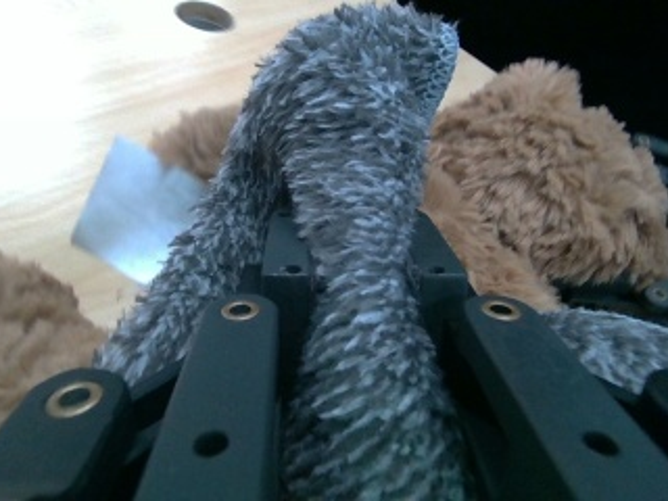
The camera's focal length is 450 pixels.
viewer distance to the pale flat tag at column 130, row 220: 23.0cm.
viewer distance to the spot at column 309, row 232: 9.2cm.
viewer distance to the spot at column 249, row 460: 4.8cm.
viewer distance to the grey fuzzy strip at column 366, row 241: 8.7cm.
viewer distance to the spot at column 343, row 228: 8.9cm.
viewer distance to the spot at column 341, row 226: 9.0cm.
